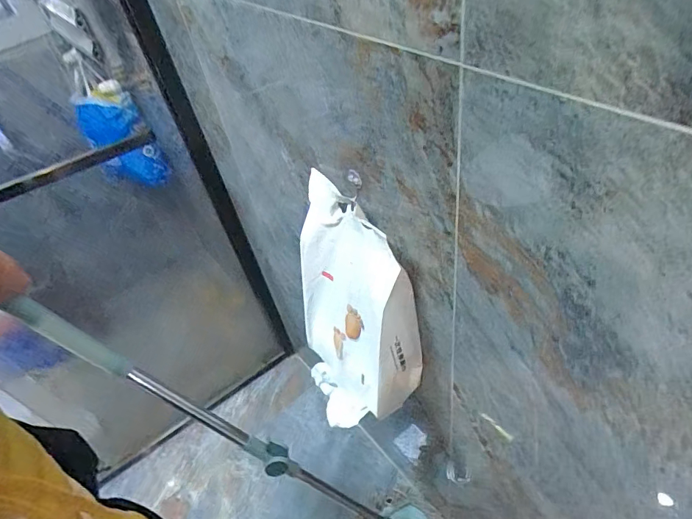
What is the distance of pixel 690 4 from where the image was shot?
0.19 metres

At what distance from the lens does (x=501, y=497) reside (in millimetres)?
706

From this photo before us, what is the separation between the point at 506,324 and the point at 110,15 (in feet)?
3.58

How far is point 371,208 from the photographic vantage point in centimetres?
53.9

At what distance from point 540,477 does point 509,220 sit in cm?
39.5

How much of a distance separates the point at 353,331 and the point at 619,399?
382 millimetres

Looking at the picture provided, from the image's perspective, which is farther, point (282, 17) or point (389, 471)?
point (389, 471)

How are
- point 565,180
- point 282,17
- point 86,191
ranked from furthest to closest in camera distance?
1. point 86,191
2. point 282,17
3. point 565,180

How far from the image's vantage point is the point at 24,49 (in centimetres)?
132.5

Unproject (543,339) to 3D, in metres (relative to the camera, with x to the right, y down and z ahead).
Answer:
(0.192, 0.078, 0.400)

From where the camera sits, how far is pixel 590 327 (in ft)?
1.12

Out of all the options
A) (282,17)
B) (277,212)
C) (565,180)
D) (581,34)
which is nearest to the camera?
(581,34)

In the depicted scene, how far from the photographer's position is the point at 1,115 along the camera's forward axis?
4.655ft

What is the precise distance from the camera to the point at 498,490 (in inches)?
27.48

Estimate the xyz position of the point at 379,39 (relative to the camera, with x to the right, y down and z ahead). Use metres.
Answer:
(0.030, -0.190, 0.371)

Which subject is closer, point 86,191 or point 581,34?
point 581,34

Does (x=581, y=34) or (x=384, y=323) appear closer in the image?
(x=581, y=34)

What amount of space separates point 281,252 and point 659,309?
2.666 ft

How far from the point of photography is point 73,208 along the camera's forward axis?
5.573 feet

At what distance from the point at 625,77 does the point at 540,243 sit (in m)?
0.14

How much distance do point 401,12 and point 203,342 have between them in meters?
1.64

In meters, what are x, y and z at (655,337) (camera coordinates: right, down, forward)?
(0.228, 0.058, 0.295)

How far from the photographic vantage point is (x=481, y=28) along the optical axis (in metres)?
0.29
